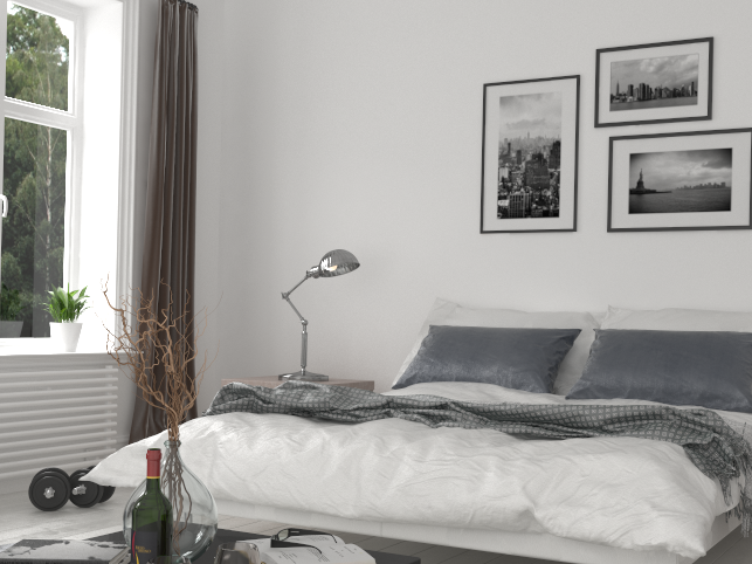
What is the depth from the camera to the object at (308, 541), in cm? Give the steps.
Edge pixels: (270, 538), (339, 537)
Real size across the line of sight ≈ 16.3 cm
Size in the image = √((339 - 270)² + (538 - 537)²) = 69 px
Focal length ≈ 1040 px
Depth = focal length · real size / size in the image = 1040 · 16.3 / 69 = 245.7 cm
